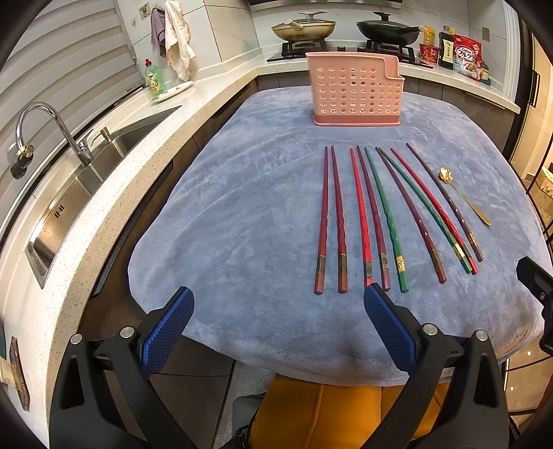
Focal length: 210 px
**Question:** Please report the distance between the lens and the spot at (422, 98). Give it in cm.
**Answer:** 44.6

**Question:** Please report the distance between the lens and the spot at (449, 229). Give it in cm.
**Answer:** 20.1

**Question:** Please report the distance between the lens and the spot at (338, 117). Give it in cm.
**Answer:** 35.8

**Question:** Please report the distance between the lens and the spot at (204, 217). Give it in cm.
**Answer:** 27.4

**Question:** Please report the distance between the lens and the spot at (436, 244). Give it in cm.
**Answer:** 19.6

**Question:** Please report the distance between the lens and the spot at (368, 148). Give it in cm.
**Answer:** 31.4

